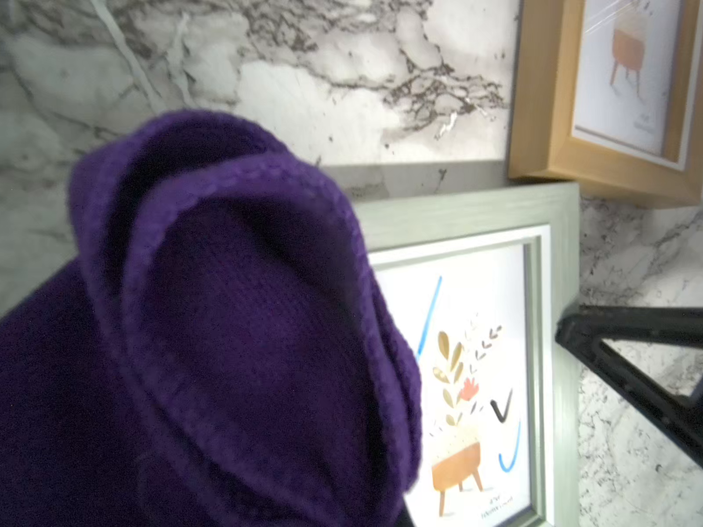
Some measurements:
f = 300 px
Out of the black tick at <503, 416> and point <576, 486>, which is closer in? The black tick at <503, 416>.
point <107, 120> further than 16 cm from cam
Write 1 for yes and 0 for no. 0
